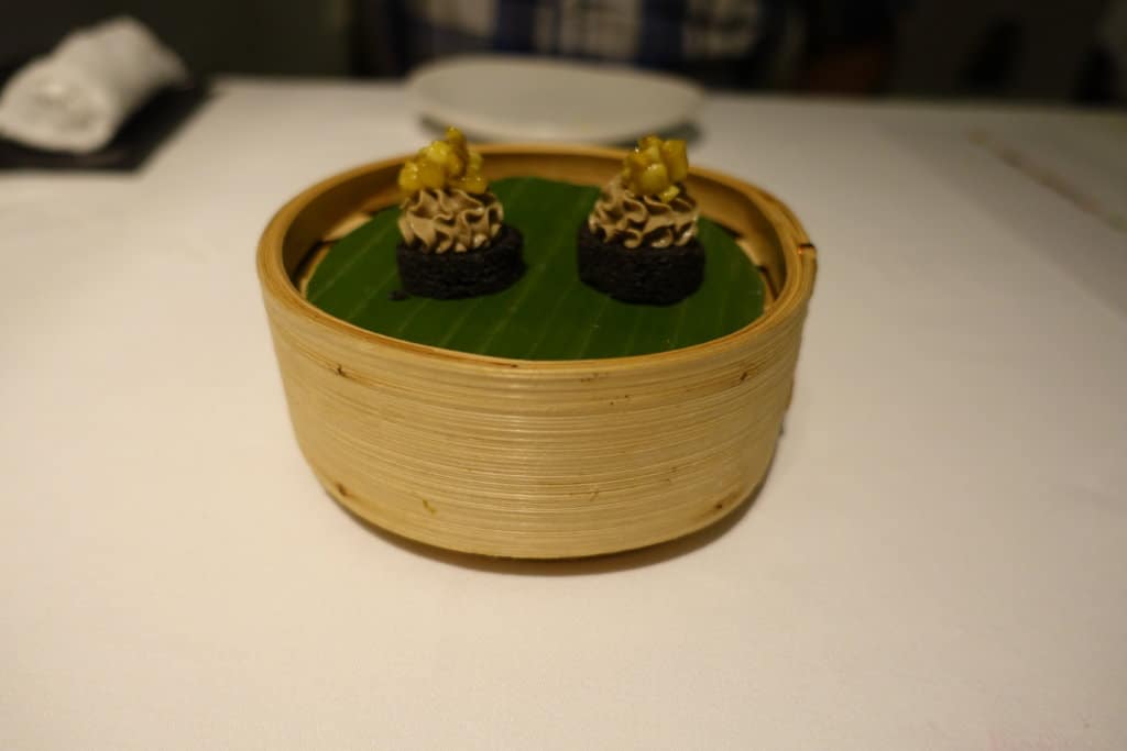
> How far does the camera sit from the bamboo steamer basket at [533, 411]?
286 millimeters
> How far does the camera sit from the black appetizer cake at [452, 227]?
348 millimeters
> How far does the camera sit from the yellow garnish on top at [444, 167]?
345 millimeters
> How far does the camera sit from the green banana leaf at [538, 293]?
359 millimeters
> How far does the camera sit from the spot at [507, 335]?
331 millimeters
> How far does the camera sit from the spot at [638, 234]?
353 millimeters
